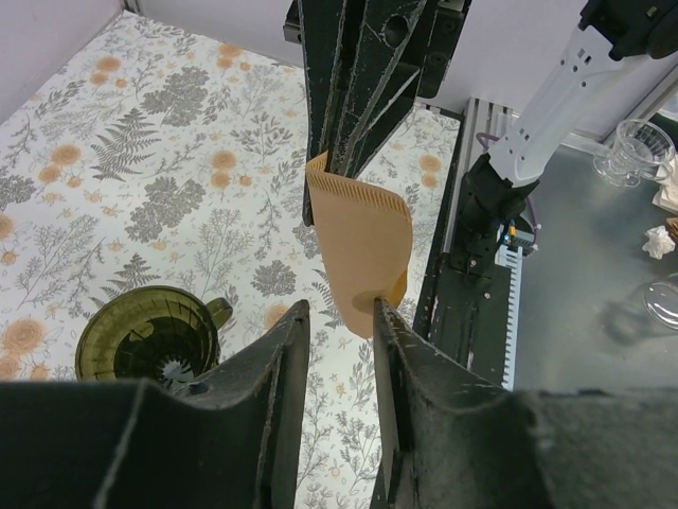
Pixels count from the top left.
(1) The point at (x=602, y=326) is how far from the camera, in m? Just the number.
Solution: 0.632
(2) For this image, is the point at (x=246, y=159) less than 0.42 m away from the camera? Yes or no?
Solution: No.
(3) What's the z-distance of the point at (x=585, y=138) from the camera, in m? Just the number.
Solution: 0.817
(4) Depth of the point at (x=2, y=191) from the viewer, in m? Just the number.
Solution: 0.595
